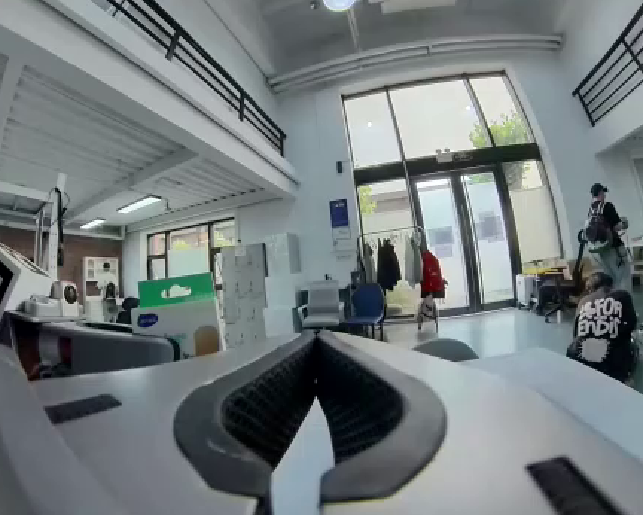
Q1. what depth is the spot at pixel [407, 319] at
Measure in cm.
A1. It's about 372.8 centimeters away.

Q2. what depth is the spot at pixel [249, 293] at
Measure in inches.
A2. The spot at pixel [249, 293] sits about 147.9 inches away.

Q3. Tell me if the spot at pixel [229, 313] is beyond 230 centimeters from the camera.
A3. Yes

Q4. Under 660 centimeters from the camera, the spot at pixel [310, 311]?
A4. Yes

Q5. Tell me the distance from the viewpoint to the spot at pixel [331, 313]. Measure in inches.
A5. Roughly 121.3 inches from the viewpoint.

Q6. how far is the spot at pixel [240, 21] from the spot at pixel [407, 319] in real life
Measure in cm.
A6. They're about 590.0 centimeters apart.

